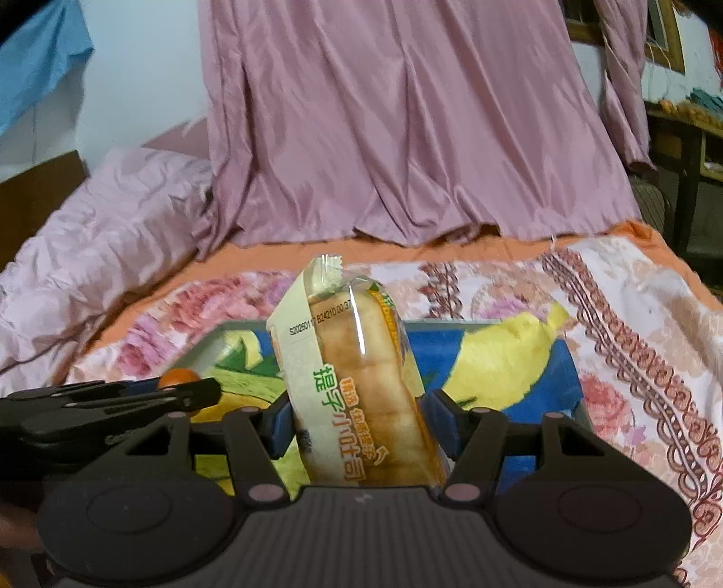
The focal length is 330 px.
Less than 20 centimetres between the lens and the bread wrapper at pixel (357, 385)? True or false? true
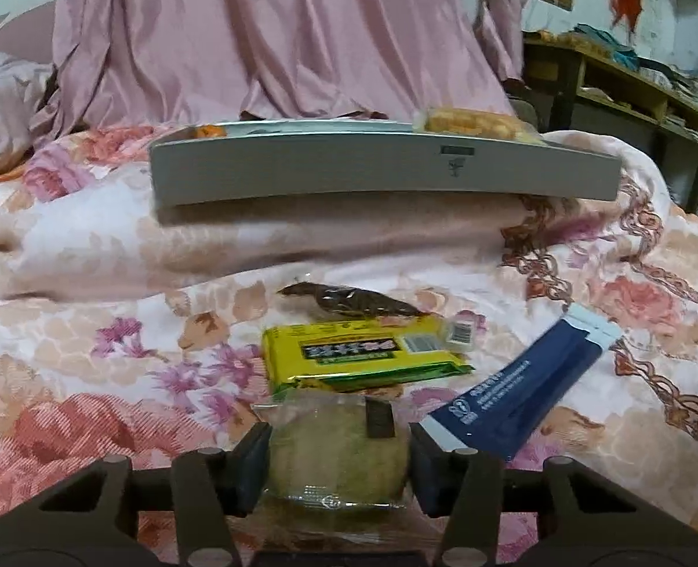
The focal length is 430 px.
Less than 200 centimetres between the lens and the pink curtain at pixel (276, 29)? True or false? true
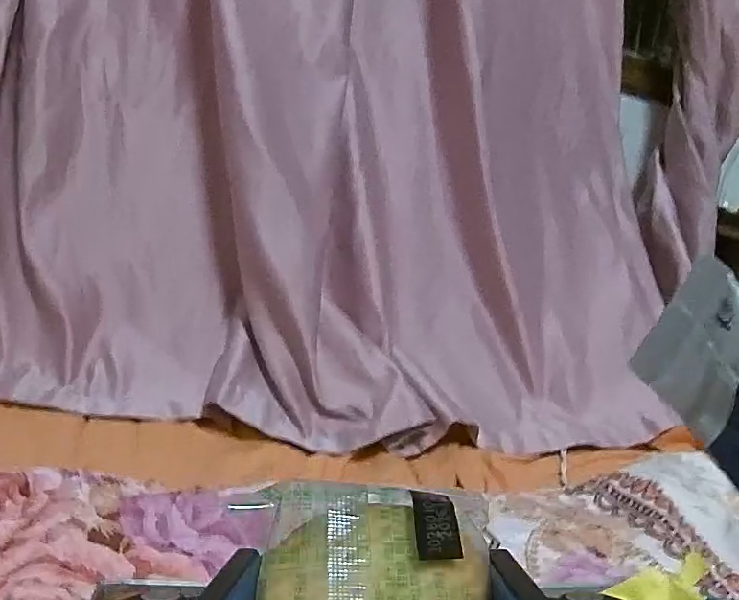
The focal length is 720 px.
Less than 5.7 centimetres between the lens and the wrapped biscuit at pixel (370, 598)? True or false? false
